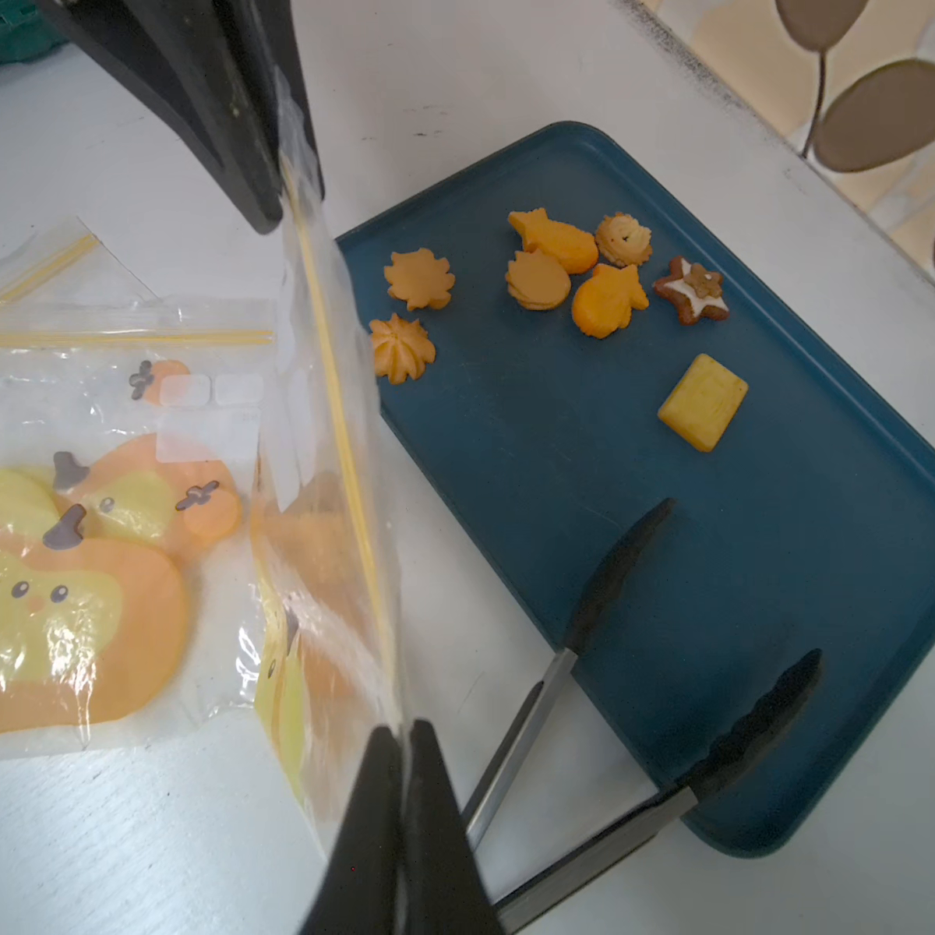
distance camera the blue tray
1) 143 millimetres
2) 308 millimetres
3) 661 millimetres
2) 308 millimetres
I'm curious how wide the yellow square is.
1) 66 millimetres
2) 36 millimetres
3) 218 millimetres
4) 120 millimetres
2) 36 millimetres
